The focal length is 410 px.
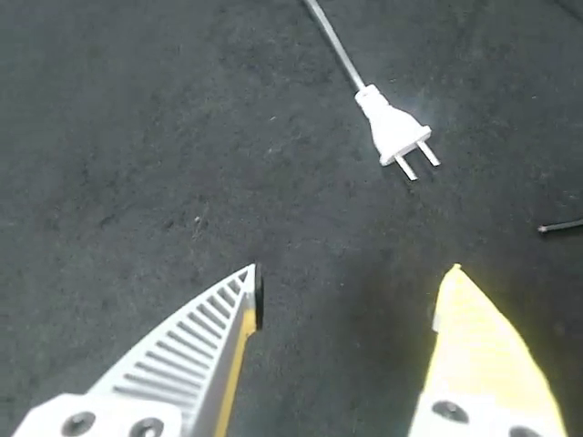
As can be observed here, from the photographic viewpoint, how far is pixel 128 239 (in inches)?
7.90

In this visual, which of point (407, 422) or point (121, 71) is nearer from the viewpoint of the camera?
point (407, 422)

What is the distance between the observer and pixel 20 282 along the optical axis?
19.9cm

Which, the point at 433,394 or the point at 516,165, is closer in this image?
the point at 433,394

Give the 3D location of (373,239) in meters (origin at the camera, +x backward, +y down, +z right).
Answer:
(-0.194, 0.012, 0.043)

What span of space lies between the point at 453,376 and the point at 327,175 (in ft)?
0.416

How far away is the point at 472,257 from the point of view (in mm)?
190

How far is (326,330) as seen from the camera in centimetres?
18.7

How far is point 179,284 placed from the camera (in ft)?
0.640

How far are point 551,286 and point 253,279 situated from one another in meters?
0.146

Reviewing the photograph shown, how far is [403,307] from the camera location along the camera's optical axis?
0.188 m

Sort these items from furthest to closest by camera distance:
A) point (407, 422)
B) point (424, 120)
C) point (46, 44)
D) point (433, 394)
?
point (46, 44)
point (424, 120)
point (407, 422)
point (433, 394)

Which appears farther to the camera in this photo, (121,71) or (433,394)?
(121,71)

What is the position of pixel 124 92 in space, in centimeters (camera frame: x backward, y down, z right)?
(-21.6, -6.3, -8.2)

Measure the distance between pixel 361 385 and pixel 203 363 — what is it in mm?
114

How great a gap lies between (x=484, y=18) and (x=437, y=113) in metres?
0.058

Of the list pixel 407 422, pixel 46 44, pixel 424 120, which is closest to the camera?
pixel 407 422

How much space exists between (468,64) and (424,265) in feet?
0.342

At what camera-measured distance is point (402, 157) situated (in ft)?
0.657

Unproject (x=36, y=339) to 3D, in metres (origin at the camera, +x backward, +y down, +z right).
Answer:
(-0.193, 0.058, -0.114)

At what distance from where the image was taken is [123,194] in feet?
0.674

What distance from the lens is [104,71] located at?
21.9cm

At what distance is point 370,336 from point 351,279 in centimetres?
2.6
